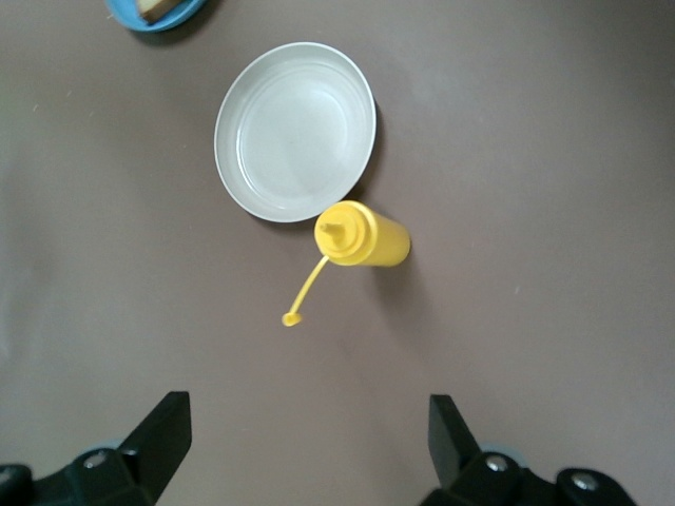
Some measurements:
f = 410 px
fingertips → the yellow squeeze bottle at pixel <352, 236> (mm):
141
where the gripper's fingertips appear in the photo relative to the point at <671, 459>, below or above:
above
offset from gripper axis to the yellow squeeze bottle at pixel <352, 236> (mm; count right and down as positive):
(21, -58)
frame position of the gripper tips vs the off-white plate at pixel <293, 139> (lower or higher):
lower
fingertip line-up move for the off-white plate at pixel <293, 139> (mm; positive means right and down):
(-39, -155)
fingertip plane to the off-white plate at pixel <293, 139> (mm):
322
